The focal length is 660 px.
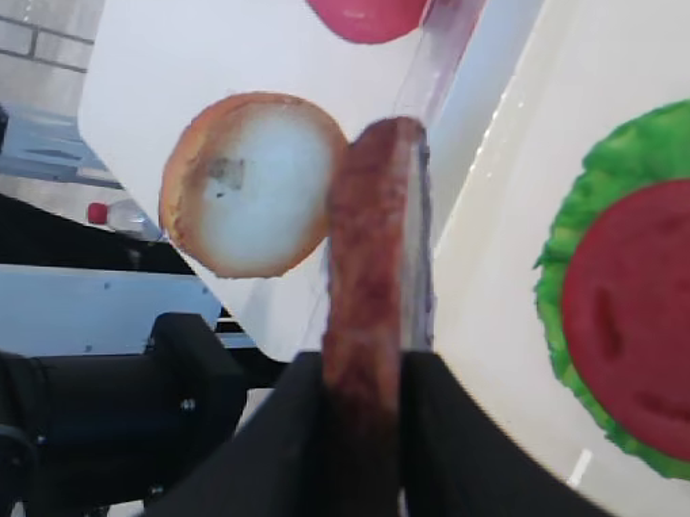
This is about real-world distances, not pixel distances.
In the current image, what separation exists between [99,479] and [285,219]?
0.227m

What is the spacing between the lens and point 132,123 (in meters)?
0.583

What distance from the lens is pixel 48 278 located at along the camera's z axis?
0.926m

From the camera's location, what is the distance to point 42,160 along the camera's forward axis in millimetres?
1225

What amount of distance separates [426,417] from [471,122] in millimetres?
208

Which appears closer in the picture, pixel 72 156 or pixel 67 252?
pixel 67 252

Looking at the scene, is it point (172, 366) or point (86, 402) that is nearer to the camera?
point (86, 402)

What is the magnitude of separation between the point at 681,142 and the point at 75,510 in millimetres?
410

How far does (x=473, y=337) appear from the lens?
0.283 metres

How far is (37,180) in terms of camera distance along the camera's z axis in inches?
50.99

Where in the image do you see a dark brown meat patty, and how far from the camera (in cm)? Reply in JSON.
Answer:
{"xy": [368, 293], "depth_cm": 10.0}

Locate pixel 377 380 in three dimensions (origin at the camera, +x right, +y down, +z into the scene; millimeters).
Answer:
(5, 18, 99)

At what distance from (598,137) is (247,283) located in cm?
25.3

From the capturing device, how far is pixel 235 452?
8.4cm

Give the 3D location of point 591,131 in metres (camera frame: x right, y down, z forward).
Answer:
(0.093, -0.048, 0.247)

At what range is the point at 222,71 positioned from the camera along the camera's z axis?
0.471 m

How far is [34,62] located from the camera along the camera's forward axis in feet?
9.826

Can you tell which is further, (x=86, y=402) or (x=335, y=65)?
(x=86, y=402)

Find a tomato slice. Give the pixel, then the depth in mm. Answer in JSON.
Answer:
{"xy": [683, 322], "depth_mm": 189}
